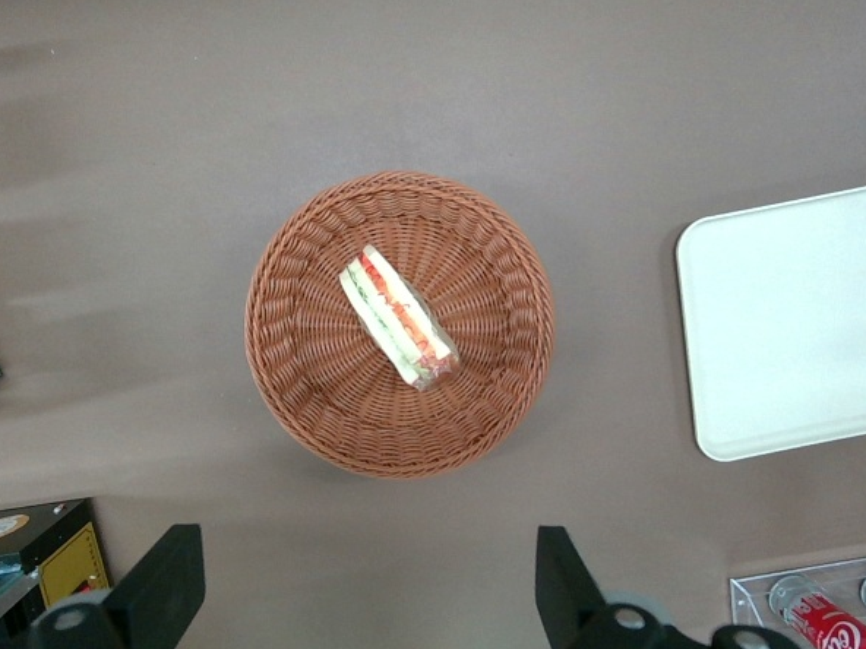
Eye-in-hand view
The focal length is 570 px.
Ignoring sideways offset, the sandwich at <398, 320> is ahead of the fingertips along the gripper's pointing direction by 341 mm.
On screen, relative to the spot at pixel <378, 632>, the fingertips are higher.
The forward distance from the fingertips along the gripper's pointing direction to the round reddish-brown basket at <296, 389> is 408 mm.
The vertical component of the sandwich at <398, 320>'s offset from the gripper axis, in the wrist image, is 24 mm up.
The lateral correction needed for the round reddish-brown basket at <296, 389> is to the left.
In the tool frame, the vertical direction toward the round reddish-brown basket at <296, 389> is down.
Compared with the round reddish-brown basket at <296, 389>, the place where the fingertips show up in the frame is lower.
